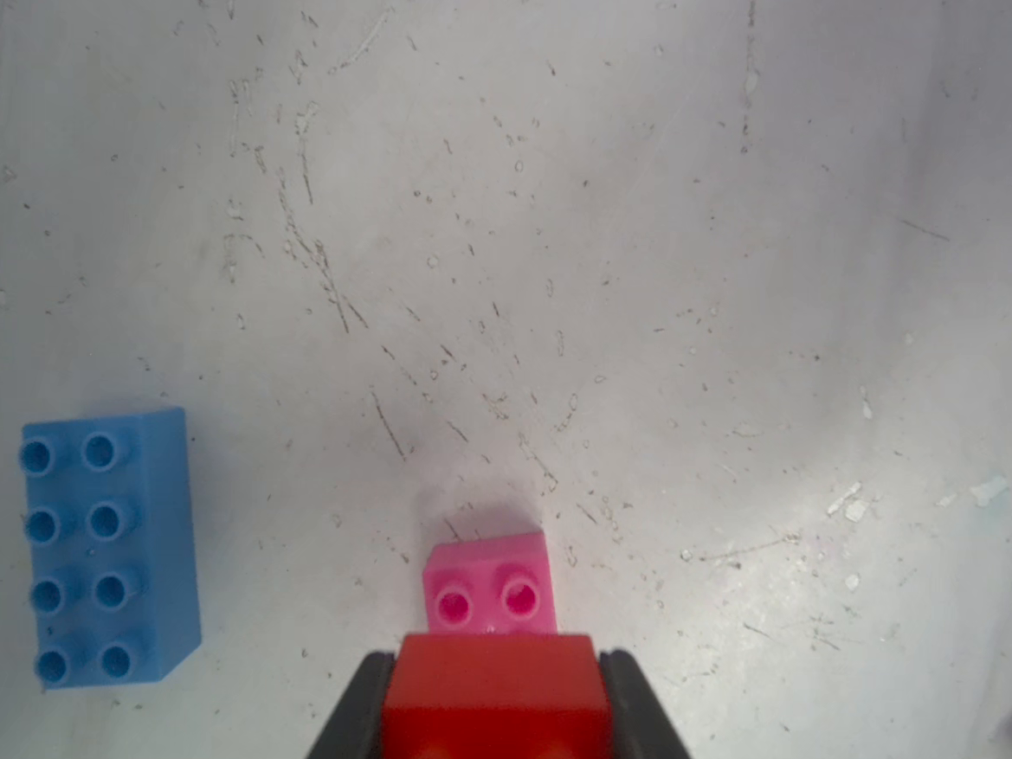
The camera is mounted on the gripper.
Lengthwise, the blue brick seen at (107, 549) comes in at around 0.06 meters.
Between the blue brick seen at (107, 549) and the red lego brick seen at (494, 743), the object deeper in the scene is the blue brick.
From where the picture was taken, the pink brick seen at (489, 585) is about 0.14 meters away.
